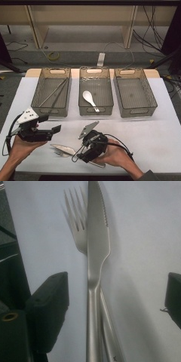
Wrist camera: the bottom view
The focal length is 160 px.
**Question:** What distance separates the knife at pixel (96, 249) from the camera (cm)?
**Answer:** 15.5 centimeters

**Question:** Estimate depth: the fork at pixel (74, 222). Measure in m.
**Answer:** 0.172 meters

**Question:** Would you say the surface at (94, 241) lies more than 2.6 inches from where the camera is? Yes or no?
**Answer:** yes

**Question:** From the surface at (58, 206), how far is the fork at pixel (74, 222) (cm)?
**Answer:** 3.0 centimeters

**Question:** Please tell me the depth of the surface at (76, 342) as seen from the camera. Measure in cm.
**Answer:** 13.9 centimeters

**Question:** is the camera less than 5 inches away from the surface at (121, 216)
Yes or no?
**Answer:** no

